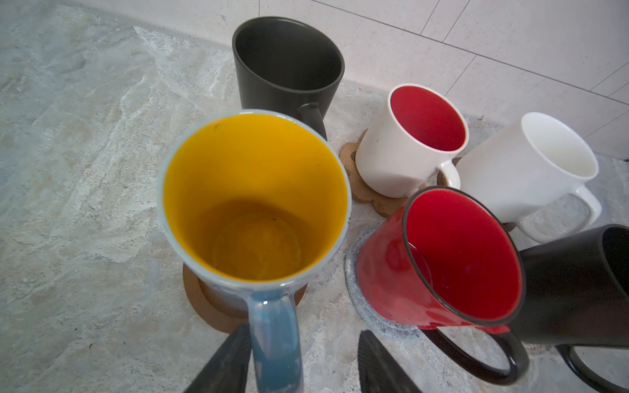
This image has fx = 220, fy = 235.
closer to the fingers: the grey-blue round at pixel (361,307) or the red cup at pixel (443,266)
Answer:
grey-blue round
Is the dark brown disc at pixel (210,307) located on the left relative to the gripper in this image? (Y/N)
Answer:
Y
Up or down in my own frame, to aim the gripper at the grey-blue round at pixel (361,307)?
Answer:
down
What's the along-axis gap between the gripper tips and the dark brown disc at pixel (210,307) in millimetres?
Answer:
64
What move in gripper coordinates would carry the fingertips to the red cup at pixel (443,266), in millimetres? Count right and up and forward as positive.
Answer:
(135, -52, 102)
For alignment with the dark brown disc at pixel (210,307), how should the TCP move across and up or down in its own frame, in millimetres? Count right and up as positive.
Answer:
(-73, -56)
